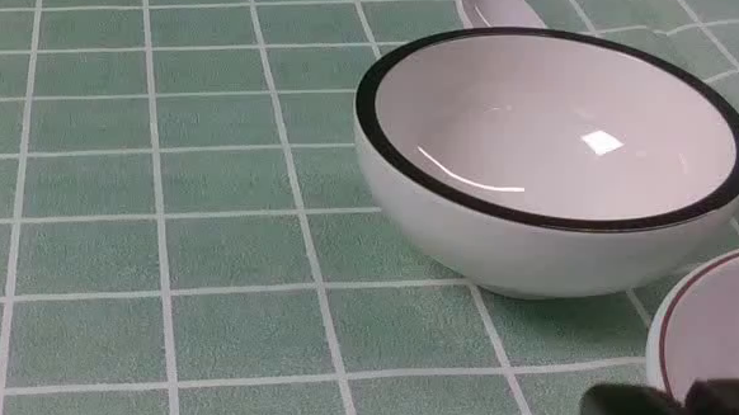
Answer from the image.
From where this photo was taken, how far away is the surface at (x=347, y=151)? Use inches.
16.5 inches
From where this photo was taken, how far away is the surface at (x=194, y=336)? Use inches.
13.0 inches
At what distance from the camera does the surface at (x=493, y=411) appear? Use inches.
12.6 inches
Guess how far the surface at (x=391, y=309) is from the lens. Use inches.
13.8 inches
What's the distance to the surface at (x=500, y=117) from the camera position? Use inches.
14.9 inches
